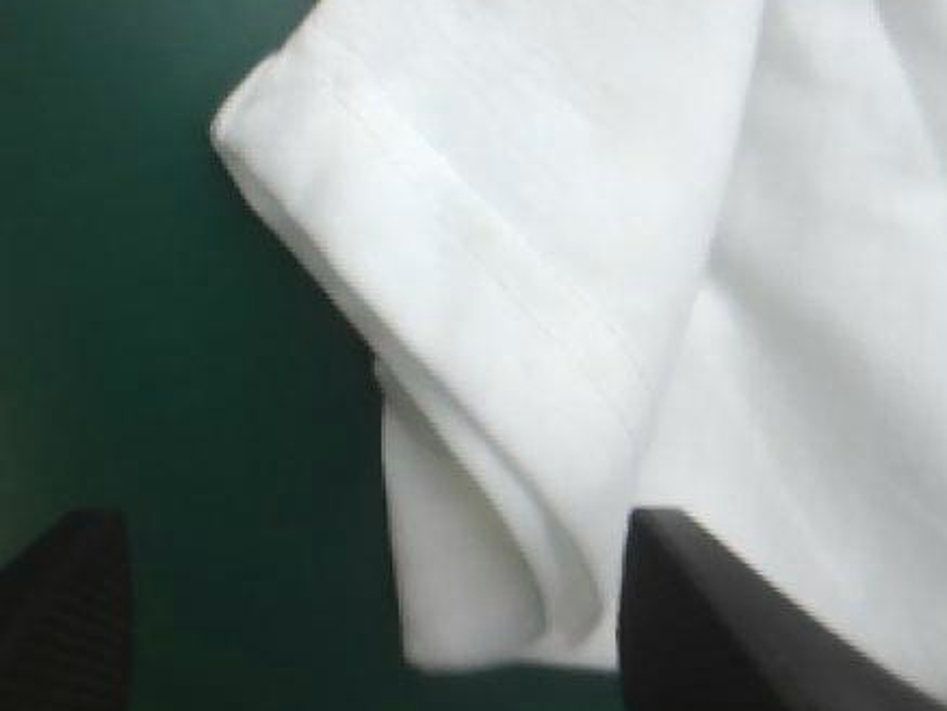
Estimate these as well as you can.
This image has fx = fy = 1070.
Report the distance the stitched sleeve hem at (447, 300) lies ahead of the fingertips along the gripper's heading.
0.044 metres

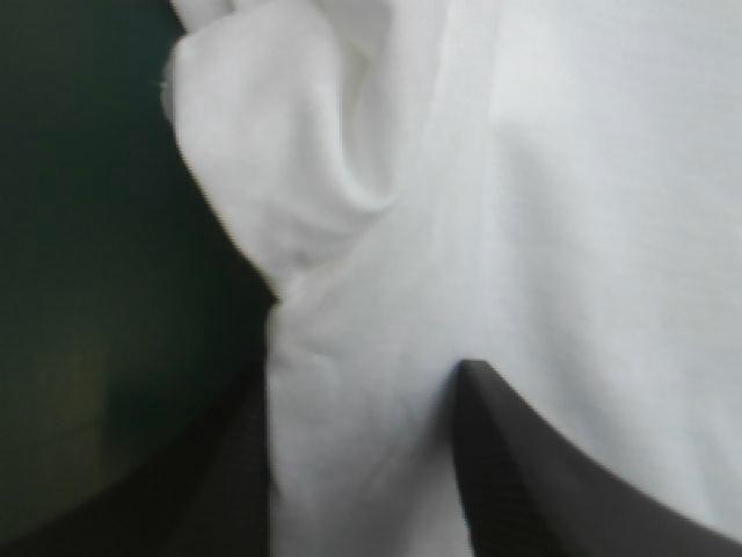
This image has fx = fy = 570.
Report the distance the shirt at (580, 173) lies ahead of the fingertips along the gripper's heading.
0.026 metres

